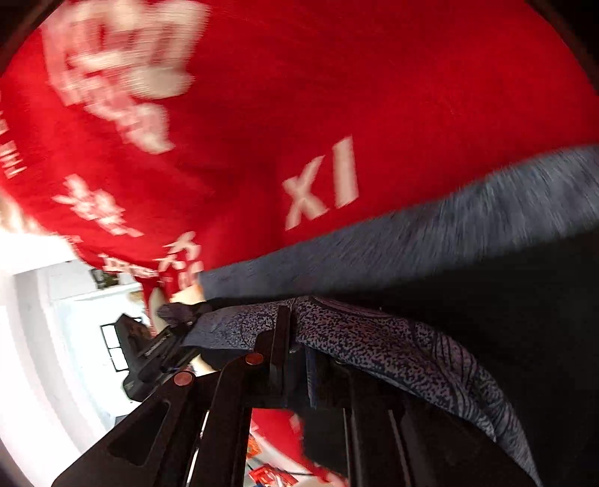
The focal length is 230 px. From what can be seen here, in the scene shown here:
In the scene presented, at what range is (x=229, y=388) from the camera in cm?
6.3

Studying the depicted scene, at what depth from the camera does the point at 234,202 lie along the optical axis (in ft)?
0.96

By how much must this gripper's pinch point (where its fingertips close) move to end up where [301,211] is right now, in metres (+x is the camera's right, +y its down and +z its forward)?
(0.006, -0.075, 0.074)

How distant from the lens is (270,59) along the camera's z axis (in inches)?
3.48

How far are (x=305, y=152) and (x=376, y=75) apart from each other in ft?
0.31

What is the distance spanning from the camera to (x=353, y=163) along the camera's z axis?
14.5 cm

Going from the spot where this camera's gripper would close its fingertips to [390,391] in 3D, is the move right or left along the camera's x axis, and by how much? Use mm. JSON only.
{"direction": "right", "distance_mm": 32}

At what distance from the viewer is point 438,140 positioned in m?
0.09

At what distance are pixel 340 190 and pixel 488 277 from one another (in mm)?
114

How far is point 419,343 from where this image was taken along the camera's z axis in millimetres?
80

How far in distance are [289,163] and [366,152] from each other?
9.0 cm

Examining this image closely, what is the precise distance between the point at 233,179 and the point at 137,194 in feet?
0.44

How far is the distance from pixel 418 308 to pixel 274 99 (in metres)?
0.15

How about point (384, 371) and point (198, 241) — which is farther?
point (198, 241)

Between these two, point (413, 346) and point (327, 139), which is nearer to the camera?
point (413, 346)

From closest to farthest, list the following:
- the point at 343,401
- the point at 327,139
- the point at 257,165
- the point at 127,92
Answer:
1. the point at 343,401
2. the point at 127,92
3. the point at 327,139
4. the point at 257,165

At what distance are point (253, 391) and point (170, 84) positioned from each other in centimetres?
15.6

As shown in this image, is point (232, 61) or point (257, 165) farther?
point (257, 165)

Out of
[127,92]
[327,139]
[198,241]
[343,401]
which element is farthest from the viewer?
[198,241]

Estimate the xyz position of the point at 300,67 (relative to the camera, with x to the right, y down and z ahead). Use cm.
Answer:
(0.4, -10.5, 9.7)

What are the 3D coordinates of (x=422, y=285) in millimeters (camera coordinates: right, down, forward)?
(61, 14, 96)

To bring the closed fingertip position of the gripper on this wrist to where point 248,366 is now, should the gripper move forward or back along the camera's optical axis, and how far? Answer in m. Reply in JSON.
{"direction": "back", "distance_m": 0.053}

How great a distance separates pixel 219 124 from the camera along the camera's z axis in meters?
0.14

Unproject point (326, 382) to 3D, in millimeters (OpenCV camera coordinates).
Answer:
(12, 45, 73)

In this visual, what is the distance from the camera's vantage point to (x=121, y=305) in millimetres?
3166

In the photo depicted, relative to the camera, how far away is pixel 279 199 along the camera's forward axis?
234mm

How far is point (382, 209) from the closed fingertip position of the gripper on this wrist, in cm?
8.3
